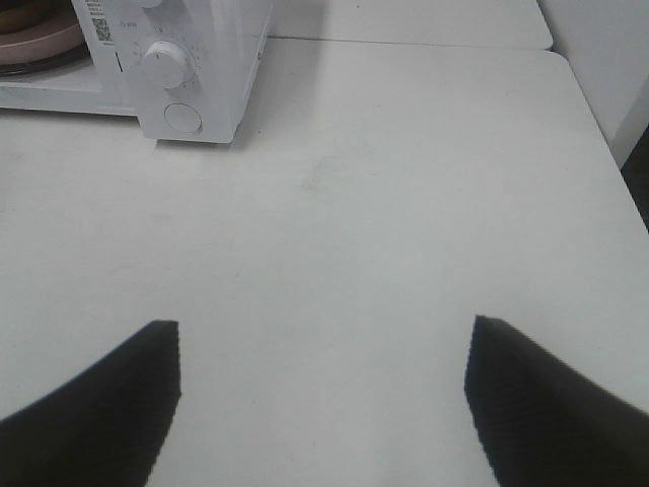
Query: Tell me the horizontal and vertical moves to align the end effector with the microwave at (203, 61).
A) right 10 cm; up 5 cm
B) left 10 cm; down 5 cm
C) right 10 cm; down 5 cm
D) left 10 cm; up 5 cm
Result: D
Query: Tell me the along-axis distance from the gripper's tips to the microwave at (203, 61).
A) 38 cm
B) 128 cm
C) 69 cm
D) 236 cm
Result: A
